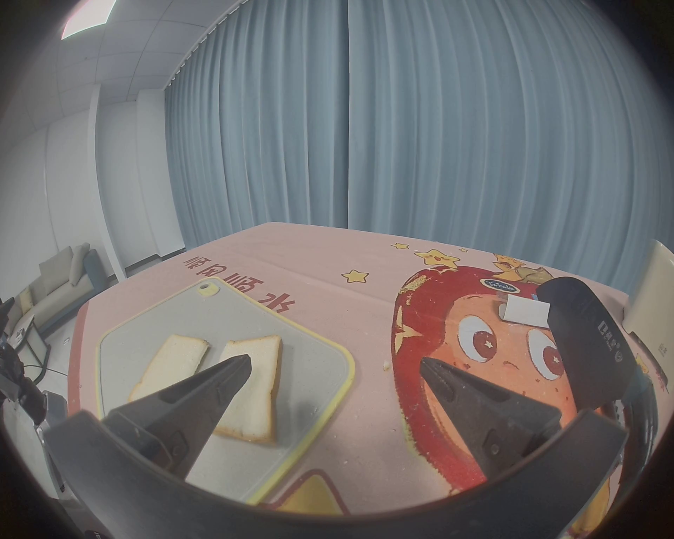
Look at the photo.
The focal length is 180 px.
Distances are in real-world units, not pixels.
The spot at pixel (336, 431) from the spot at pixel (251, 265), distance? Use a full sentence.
The actual distance between the spot at pixel (336, 431) and the spot at pixel (251, 265) is close to 26.9 cm.
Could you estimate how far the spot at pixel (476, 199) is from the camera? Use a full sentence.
Along the camera's viewing axis, the spot at pixel (476, 199) is 65.0 cm out.
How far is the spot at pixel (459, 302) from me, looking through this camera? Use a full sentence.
Looking through the camera, the spot at pixel (459, 302) is about 18.8 cm away.
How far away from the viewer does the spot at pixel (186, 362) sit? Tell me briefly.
The spot at pixel (186, 362) sits 11.0 cm from the camera.
